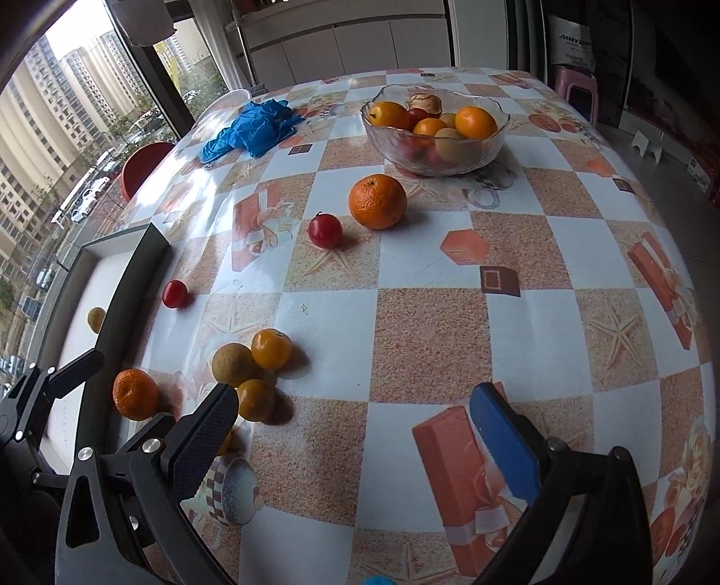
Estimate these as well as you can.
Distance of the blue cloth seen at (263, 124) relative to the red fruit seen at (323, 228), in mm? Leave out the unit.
224
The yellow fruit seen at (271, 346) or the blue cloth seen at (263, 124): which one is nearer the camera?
yellow fruit
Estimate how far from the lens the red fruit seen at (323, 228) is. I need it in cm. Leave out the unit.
17.2
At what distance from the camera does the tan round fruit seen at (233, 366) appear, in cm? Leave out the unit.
13.5
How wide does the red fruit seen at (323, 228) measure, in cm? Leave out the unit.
2.3
